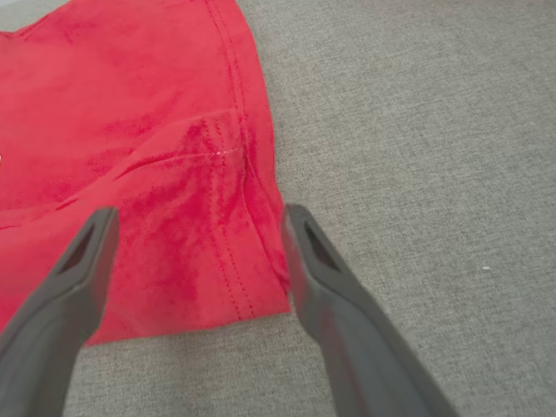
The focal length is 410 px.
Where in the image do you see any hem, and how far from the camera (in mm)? [255, 225], 166 millimetres
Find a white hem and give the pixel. I can't spot any white hem.
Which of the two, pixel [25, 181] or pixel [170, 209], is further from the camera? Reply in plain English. Pixel [25, 181] is the farther one.
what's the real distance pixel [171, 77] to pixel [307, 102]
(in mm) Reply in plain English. About 78 millimetres, straight-line.
